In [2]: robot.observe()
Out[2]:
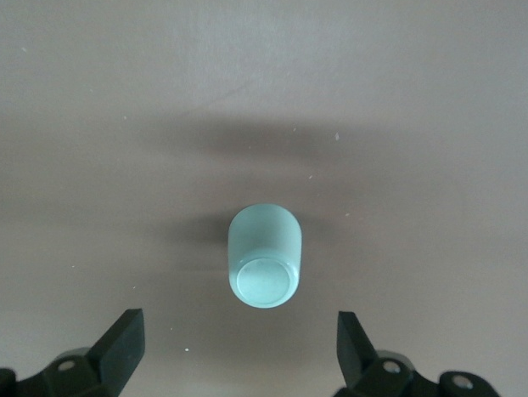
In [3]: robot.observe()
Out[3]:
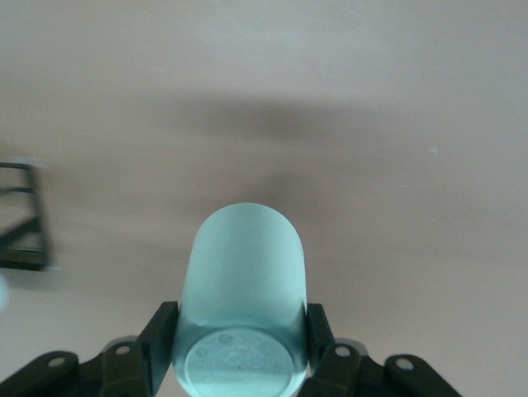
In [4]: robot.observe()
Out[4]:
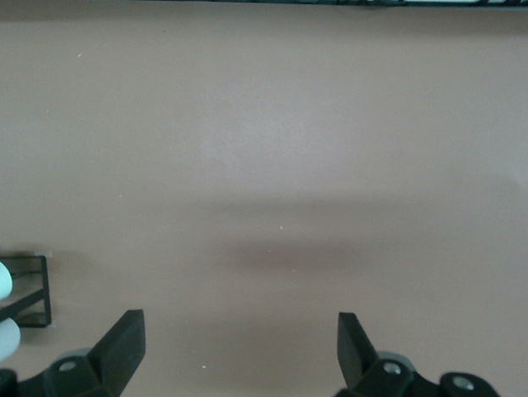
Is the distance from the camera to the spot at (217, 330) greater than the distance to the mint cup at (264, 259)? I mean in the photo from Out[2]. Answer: Yes
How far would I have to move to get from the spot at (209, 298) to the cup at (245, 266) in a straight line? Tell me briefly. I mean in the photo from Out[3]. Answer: Looks like 0.9 in.
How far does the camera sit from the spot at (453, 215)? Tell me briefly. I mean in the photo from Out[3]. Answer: About 14.2 in from the camera.
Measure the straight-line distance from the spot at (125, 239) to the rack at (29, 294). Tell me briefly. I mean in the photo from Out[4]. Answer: About 7.0 in, straight-line.
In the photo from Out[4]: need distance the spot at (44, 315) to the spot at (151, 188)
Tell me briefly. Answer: Best guess: 12.3 in.
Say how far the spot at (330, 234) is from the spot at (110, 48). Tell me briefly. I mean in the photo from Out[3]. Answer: Estimated: 11.6 in.
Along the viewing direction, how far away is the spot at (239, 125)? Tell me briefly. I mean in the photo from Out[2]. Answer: Approximately 12.0 in.
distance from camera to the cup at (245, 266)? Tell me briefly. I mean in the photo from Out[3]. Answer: Depth: 5.8 in.
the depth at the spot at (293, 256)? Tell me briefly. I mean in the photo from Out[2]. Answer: It's roughly 10.9 in from the lens.
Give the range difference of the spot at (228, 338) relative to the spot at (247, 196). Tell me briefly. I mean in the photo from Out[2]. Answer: The spot at (228, 338) is 2.2 in farther back.
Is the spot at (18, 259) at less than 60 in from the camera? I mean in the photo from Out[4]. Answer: Yes
